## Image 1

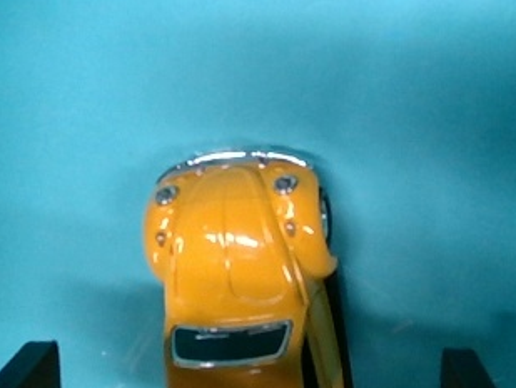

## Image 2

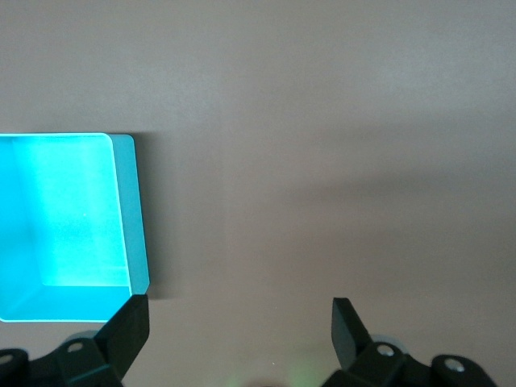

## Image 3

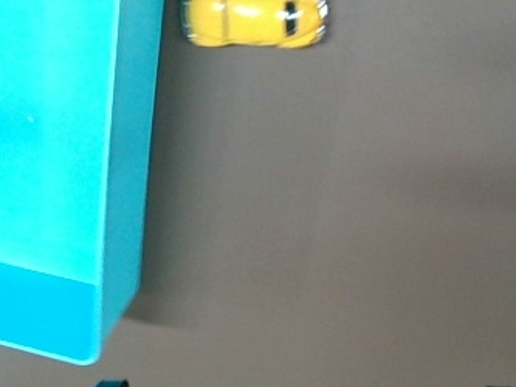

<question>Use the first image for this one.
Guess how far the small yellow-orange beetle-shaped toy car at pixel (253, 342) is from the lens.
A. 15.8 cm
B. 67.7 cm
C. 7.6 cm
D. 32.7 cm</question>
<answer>A</answer>
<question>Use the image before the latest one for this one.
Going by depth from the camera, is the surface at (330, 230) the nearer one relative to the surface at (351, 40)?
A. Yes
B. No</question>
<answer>B</answer>
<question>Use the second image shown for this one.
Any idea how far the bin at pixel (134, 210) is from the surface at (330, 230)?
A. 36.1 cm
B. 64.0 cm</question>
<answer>A</answer>
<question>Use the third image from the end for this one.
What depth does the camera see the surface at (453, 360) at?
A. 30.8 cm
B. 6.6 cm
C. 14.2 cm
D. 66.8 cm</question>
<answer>C</answer>
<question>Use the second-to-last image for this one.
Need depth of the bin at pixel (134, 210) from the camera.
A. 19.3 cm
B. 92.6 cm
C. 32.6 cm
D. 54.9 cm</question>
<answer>D</answer>
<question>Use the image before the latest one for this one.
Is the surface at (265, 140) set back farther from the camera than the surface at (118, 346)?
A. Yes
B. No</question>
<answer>A</answer>
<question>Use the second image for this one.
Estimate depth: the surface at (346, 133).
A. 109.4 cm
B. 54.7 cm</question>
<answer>B</answer>
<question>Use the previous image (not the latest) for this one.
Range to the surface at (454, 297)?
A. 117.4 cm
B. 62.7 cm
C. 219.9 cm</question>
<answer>B</answer>
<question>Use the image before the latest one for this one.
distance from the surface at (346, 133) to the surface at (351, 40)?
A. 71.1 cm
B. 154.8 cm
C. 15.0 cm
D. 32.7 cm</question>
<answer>C</answer>
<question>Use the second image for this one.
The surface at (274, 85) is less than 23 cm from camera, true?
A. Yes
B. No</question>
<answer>B</answer>
